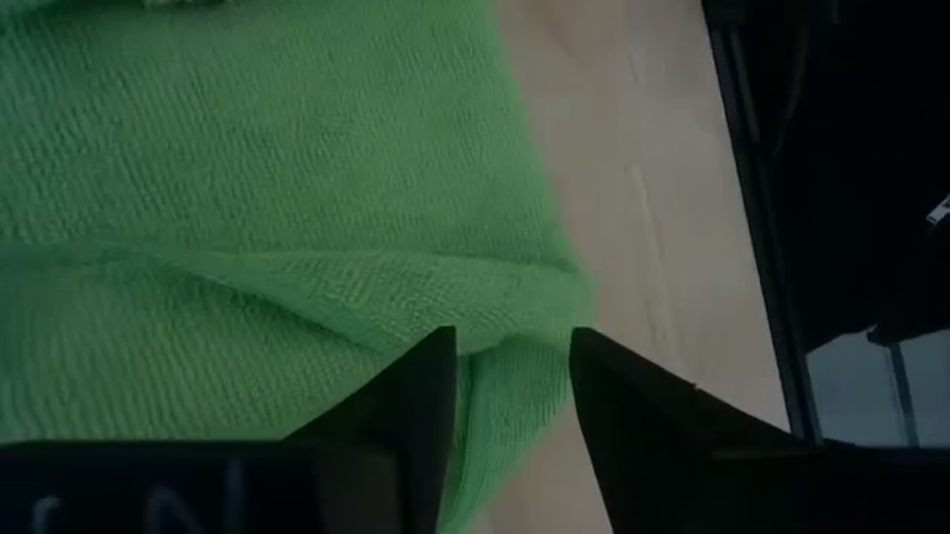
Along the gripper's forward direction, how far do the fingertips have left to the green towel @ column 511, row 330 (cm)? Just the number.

3.6

